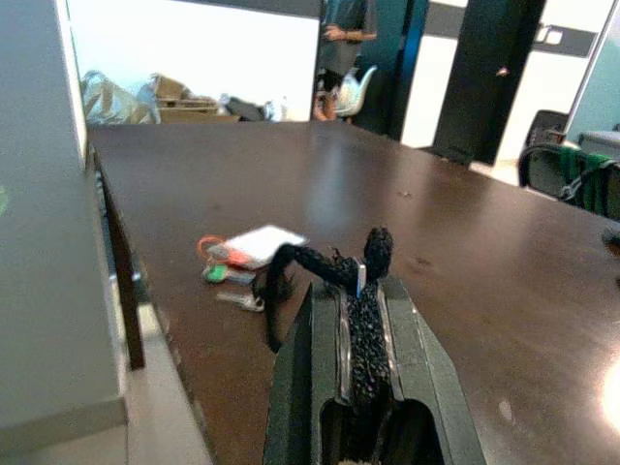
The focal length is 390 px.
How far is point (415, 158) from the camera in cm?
85.9

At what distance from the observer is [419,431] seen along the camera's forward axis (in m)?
0.07

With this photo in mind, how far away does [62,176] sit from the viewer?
643 millimetres

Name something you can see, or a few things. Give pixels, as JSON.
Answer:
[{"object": "black cord", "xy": [334, 266]}]

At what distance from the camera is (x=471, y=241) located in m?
0.49

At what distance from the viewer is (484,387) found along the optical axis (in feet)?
0.89

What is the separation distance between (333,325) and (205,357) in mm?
220

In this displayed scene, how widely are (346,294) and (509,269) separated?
0.40 meters

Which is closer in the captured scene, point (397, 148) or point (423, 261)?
point (423, 261)

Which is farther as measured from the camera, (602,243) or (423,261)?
(602,243)

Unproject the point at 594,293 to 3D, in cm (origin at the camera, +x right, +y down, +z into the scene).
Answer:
(29.2, 6.6, 39.9)

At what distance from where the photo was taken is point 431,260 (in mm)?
434

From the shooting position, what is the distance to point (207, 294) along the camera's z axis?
0.34 m

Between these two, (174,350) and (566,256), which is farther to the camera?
(566,256)

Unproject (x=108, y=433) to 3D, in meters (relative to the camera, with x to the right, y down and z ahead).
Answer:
(-0.469, 0.479, 0.916)

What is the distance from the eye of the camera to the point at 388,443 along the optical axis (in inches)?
2.87

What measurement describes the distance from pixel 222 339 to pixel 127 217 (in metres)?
0.24

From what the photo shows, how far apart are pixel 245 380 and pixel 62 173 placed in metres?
0.56
